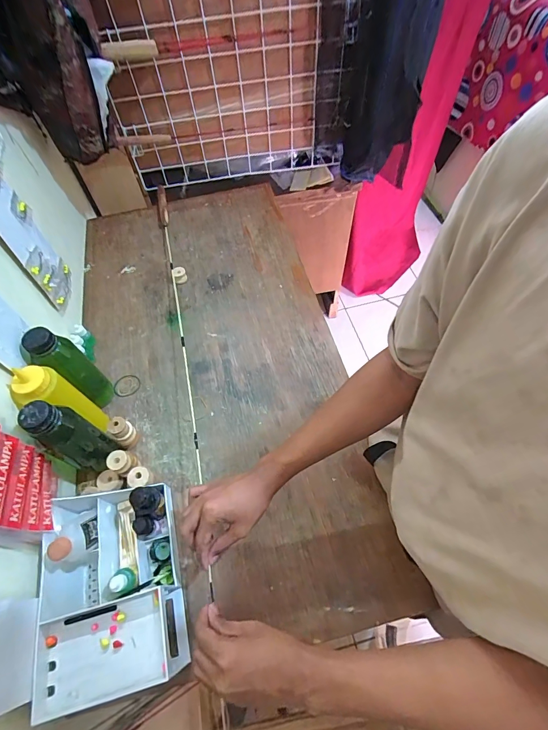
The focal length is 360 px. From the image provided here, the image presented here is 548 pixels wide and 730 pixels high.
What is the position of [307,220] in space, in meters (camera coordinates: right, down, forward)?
(0.110, -0.472, 1.180)

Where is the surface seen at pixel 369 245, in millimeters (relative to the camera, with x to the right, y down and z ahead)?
(447, -556, 1680)

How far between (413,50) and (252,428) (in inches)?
34.51

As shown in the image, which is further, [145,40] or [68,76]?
[145,40]

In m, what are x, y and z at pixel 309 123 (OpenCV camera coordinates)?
(0.094, -0.641, 0.955)

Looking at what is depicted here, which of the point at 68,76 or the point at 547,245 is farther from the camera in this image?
the point at 68,76

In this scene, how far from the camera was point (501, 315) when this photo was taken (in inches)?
9.50

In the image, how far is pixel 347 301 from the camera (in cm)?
167.3

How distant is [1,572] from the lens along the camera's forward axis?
0.406m

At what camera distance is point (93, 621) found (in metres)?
0.424

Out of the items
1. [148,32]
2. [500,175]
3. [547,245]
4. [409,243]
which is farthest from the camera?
[409,243]

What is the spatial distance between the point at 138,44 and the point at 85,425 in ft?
2.449

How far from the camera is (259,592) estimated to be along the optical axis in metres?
0.497

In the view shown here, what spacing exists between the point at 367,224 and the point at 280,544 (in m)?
1.460

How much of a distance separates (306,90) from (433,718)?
1.115 m

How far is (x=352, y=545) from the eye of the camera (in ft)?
1.725

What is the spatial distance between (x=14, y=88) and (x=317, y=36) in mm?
643

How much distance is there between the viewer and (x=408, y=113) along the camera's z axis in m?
0.912

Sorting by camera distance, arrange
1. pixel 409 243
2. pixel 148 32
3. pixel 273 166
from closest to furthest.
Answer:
pixel 148 32
pixel 273 166
pixel 409 243

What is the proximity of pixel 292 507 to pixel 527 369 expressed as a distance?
0.419 metres

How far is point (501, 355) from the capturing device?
0.801 feet

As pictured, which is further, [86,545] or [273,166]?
[273,166]

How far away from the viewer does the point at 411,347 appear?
35.8cm
